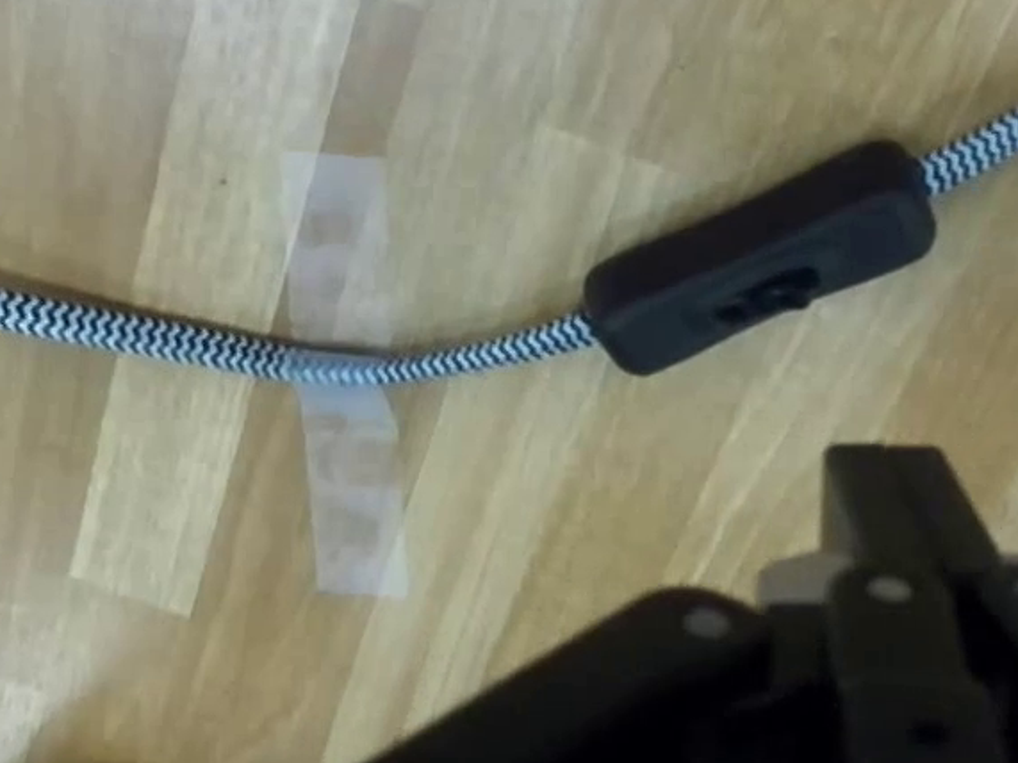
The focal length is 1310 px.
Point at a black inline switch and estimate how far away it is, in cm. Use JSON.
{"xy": [837, 227], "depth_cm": 20.1}
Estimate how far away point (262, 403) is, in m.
0.241
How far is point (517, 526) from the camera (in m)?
0.249
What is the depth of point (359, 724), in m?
0.271
